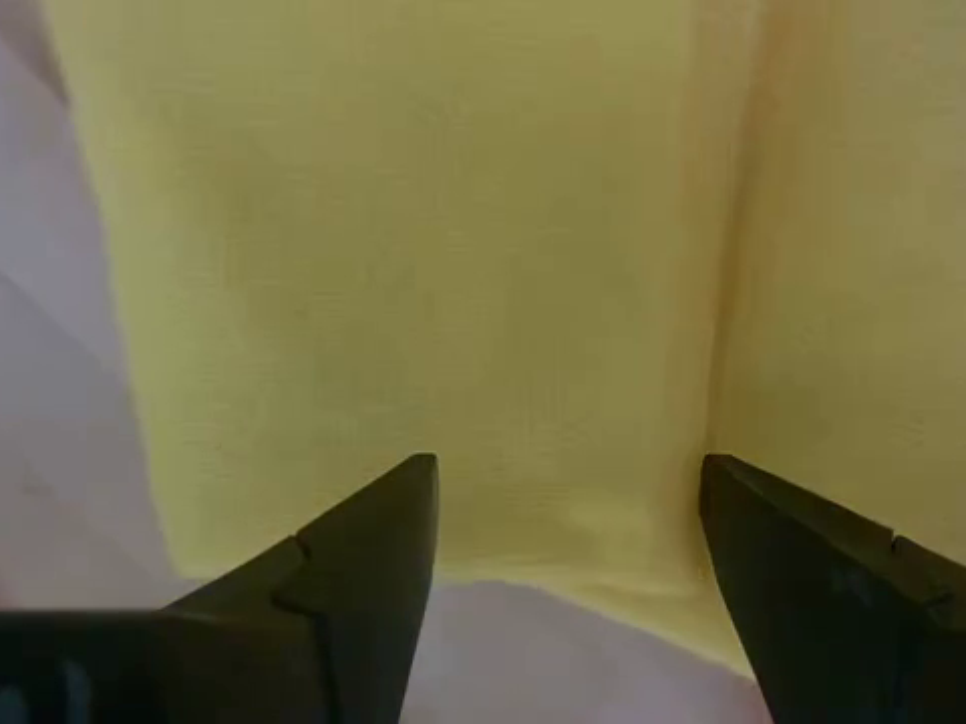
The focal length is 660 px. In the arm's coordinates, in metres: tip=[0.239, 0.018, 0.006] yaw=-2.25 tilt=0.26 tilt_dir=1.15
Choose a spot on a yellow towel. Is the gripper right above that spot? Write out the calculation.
Yellow towel: pixel (546, 403)
Going straight down, the gripper lands at: (586, 429)
Gap right in the image ≈ -0.007 m
Gap up in the image ≈ 0.004 m
Image right, in the arm's axes = (cos(yaw), sin(yaw)) = (cos(-2.25), sin(-2.25)) = (-0.628, -0.778)
Image up, in the arm's axes = (-sin(yaw), cos(yaw)) = (0.778, -0.628)
Move = gap right × image right + gap up × image up = -0.007 × (-0.628, -0.778) + 0.004 × (0.778, -0.628) = (0.008, 0.003) m
Goal = tip + move = (0.239, 0.018) + (0.008, 0.003) = (0.247, 0.021) m
Distance to move = √(0.008² + 0.003²) = 0.009 m
Lined up (within 0.02 m)? 0.009 < 0.02, so yes
